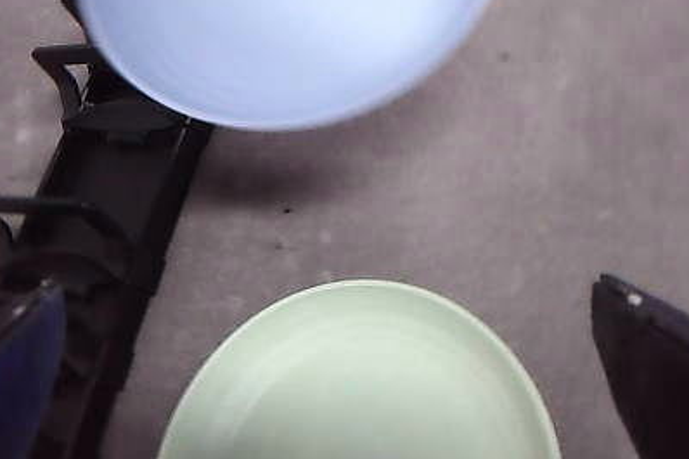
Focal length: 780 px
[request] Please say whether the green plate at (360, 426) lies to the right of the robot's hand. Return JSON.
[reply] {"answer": true}
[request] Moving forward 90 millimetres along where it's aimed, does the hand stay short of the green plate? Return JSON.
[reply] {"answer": true}
